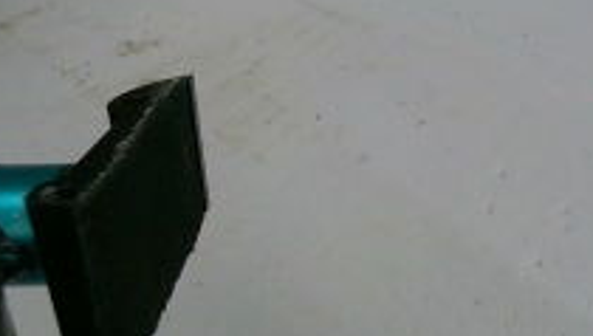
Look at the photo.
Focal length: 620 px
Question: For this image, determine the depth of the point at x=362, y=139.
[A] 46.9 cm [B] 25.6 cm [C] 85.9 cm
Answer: B

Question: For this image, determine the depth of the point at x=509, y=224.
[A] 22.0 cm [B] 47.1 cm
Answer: A

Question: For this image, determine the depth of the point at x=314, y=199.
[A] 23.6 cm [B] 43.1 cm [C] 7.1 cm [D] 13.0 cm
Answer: A

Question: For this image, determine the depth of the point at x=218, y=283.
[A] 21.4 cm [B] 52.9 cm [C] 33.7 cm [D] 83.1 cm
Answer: A

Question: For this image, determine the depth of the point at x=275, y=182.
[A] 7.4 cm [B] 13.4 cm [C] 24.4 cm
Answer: C

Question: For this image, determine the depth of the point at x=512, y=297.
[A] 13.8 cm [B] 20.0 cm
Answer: B

